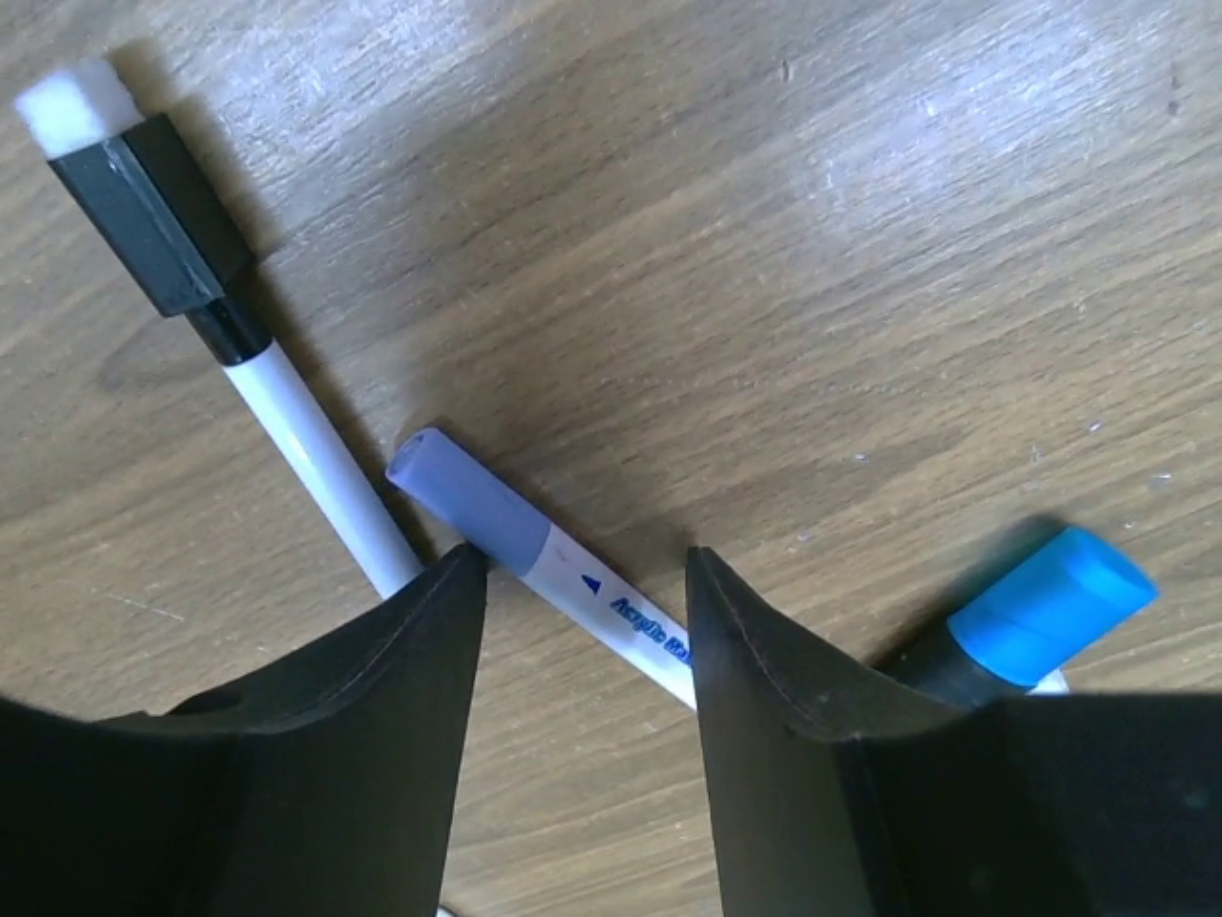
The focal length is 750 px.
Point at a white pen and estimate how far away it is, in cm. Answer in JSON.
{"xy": [125, 163], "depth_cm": 9.3}
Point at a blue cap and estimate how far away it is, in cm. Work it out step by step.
Pixel: (1075, 587)
Endpoints: (980, 663), (1121, 555)
Size in pixels = √((1121 − 980)² + (663 − 555)²) = 178 px
True size ≈ 3.5 cm
Distance from the camera = focal length × true size / size in pixels = 750 × 3.5 / 178 = 14.7 cm
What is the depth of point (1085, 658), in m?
0.183
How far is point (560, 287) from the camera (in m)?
0.120
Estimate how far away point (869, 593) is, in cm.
16.5
